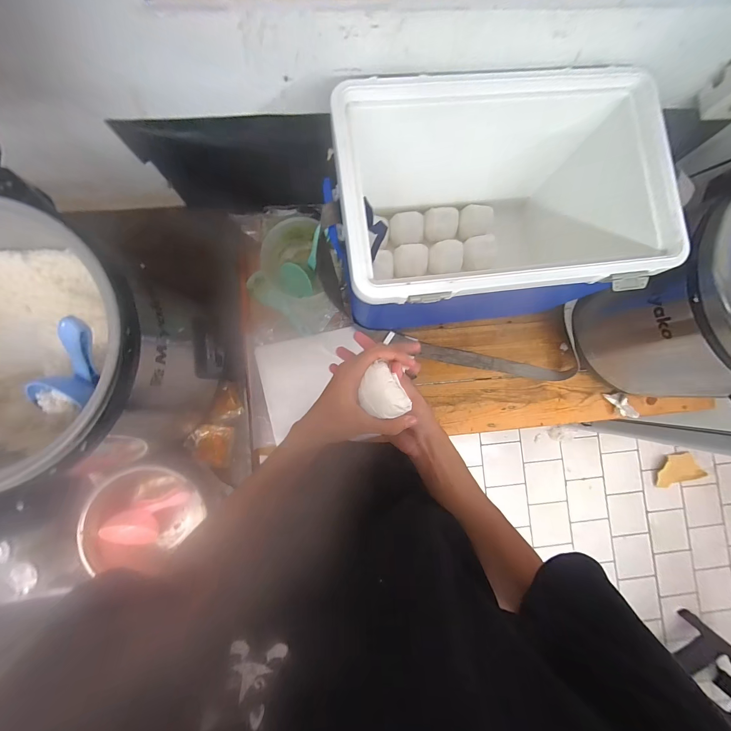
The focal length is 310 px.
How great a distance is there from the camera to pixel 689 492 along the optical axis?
1.435m

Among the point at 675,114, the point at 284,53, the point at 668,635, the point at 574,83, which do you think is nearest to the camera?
the point at 284,53

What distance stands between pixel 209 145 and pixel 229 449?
599 mm

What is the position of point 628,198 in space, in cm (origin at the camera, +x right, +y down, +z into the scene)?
(42.7, -27.1, 50.5)

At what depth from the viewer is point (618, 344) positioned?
72.0 cm

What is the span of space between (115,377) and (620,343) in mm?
950

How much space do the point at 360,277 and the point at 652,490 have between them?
181.8 cm

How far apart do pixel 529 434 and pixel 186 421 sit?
138.5cm

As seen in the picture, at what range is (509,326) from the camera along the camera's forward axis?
0.789 meters

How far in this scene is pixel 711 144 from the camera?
679 mm

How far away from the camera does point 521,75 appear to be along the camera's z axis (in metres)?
0.480

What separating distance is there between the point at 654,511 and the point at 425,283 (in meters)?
1.815

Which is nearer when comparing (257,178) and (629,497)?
(257,178)

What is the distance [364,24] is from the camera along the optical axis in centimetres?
39.7

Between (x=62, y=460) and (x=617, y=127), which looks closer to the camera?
(x=62, y=460)

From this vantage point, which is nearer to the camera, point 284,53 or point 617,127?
point 284,53

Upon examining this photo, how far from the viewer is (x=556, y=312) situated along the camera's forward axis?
77.7cm

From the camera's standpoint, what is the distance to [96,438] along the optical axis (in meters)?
0.372

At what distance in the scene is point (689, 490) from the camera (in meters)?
1.436

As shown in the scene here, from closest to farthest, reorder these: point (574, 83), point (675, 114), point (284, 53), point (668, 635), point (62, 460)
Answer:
point (62, 460) < point (284, 53) < point (574, 83) < point (675, 114) < point (668, 635)

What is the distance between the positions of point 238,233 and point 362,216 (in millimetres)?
382

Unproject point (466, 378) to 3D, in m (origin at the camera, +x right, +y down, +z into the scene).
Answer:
(0.250, 0.031, 0.768)

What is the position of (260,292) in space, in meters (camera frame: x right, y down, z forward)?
(-0.243, -0.168, 0.720)
